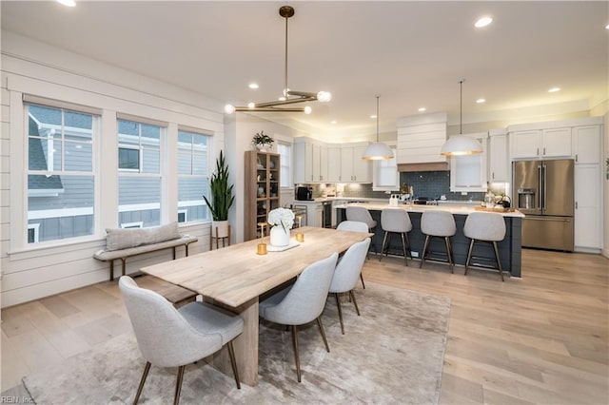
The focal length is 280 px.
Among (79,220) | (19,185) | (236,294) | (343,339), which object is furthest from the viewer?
(79,220)

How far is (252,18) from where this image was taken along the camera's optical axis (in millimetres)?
2656

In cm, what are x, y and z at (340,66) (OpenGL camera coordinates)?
(47, 180, -369)

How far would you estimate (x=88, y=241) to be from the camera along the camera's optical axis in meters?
3.55

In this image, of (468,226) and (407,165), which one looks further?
(407,165)

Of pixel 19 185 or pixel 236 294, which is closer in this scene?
pixel 236 294

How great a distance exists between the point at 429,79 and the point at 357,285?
10.4 ft

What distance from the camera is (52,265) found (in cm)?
328

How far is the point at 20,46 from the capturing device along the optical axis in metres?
2.96

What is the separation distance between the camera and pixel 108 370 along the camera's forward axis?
6.52 ft

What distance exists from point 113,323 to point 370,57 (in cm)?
401

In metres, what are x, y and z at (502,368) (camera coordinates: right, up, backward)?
(1.42, -1.19, -2.01)

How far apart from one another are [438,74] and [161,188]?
14.7ft

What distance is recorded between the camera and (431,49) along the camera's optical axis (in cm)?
324

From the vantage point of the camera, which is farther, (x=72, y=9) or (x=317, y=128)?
(x=317, y=128)

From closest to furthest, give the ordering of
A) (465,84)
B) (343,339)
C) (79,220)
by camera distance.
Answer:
(343,339)
(79,220)
(465,84)

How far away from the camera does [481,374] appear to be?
1956 millimetres

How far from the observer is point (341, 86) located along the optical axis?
4.43 m

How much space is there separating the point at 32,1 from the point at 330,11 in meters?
2.58

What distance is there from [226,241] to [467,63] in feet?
15.4

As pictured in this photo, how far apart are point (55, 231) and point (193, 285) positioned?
2.90 m

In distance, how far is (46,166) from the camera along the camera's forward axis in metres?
3.28

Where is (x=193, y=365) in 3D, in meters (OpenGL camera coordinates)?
(-0.80, -1.18, -2.03)
